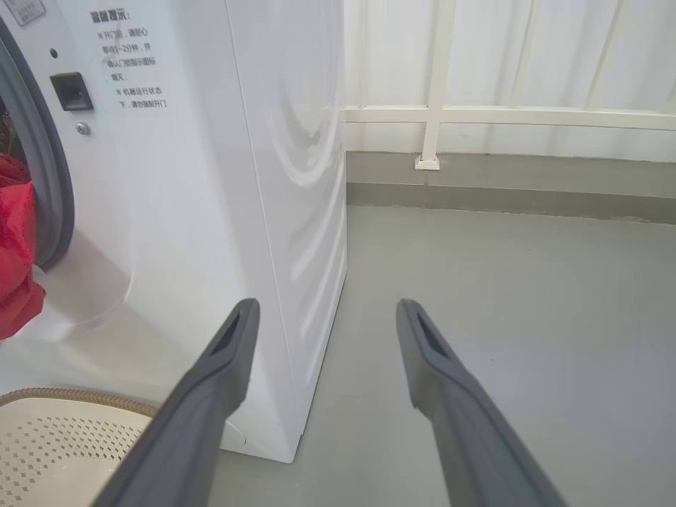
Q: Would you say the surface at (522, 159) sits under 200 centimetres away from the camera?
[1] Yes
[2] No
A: [1] Yes
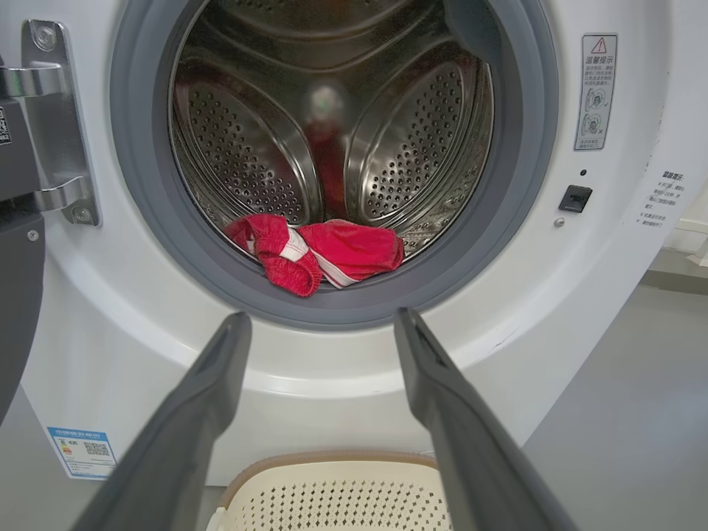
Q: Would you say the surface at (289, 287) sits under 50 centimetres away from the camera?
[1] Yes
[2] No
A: [1] Yes
